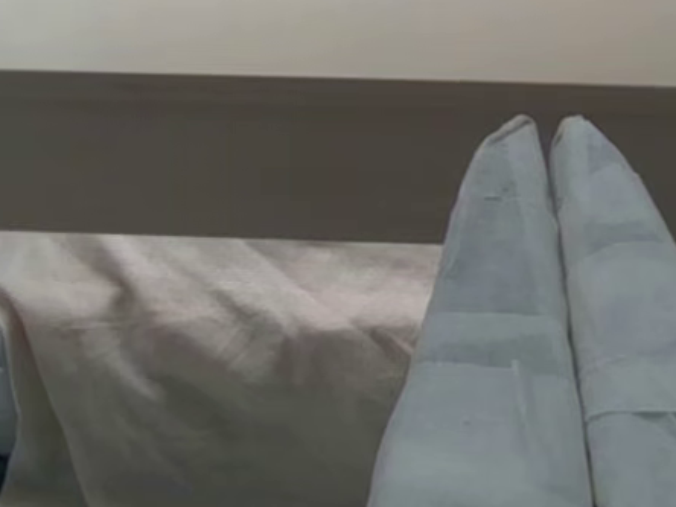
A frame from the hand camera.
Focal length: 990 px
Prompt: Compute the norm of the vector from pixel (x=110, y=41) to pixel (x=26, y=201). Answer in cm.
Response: That's roughly 9.6 cm.

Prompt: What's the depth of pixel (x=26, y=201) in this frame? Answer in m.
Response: It's about 0.494 m away.

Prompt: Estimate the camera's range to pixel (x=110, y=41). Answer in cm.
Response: Maybe 44.6 cm.

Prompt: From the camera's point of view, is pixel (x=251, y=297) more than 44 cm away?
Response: yes

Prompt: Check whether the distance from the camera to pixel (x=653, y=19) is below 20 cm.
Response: no

